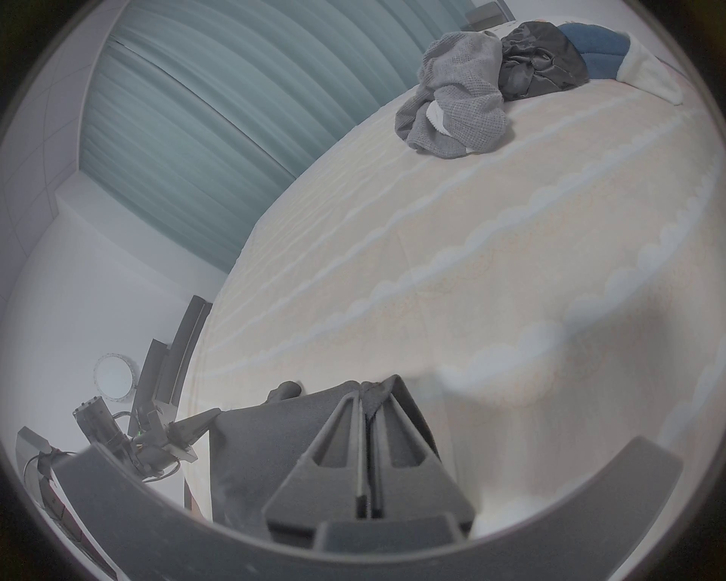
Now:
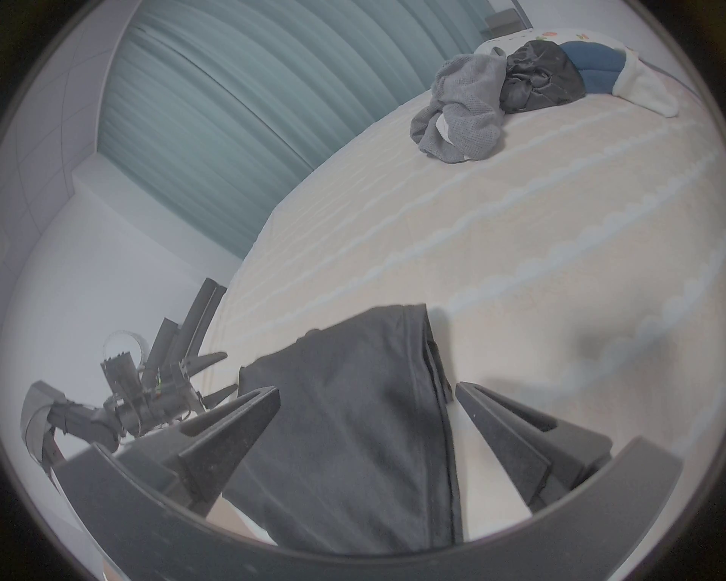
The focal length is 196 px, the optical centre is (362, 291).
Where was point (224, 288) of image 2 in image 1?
[210, 307]
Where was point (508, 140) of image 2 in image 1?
[516, 129]
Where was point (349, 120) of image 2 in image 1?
[332, 127]
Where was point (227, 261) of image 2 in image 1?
[215, 278]
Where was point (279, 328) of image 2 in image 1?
[253, 369]
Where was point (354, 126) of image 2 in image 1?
[336, 133]
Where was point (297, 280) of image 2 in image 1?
[272, 310]
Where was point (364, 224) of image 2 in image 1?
[345, 240]
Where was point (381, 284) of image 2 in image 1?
[368, 327]
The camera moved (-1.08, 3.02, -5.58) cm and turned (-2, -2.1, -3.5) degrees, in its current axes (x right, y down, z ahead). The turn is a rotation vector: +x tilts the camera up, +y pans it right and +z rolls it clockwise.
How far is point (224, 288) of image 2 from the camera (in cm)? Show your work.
Same point in image 1: (210, 307)
Lens distortion: too large to triangulate
Estimated depth ≈ 207.7 cm
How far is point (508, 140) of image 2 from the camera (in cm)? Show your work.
Same point in image 1: (516, 129)
Lens distortion: too large to triangulate
Estimated depth ≈ 18.1 cm
